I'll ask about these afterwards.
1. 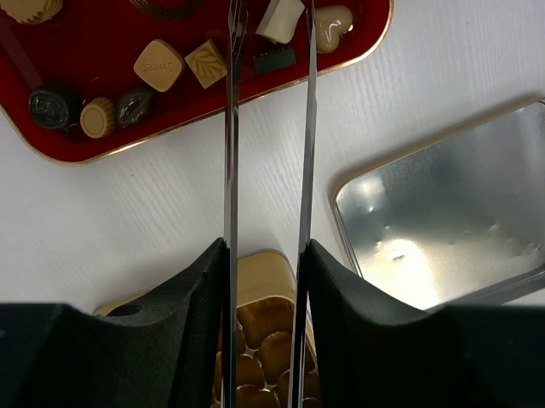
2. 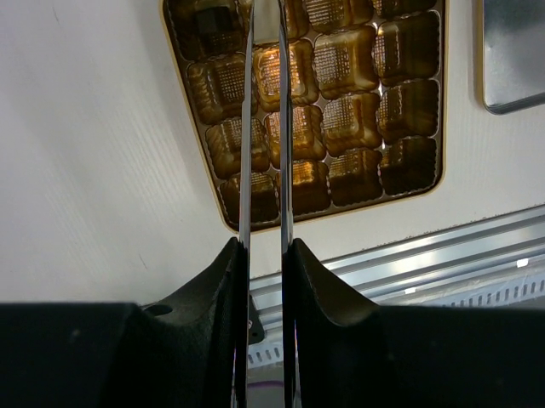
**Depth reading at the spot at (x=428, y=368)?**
0.031 metres

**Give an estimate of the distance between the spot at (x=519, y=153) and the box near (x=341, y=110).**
0.207 metres

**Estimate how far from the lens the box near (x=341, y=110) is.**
0.246 metres

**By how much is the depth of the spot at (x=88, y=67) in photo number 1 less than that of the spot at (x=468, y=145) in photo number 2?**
0.107 metres

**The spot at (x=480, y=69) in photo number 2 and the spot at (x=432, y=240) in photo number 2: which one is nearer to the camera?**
the spot at (x=480, y=69) in photo number 2

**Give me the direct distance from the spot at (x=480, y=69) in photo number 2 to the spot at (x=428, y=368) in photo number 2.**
0.327 metres

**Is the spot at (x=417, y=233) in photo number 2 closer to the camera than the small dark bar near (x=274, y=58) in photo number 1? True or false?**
false

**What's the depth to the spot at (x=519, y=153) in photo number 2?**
0.323 metres

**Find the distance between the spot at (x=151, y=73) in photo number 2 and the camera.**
0.265 metres

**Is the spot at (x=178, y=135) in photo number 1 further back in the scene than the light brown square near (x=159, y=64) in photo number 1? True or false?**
true

